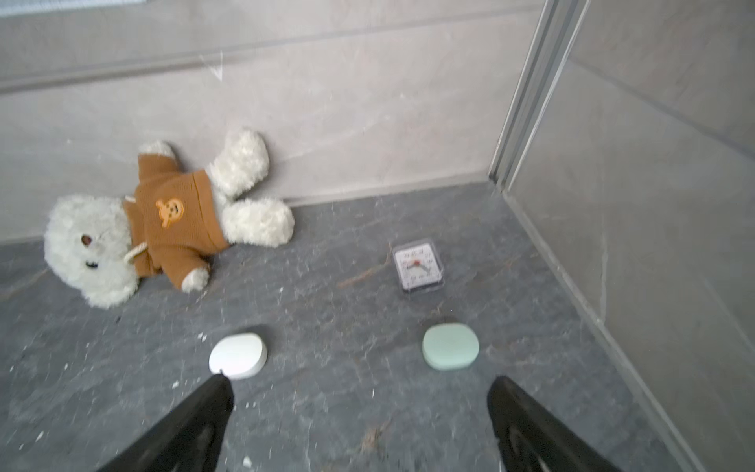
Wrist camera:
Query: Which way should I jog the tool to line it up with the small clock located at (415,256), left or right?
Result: right
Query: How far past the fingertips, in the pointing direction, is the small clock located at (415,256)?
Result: 0.250 m
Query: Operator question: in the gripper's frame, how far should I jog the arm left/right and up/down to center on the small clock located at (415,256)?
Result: 0.077 m right and 0.098 m down
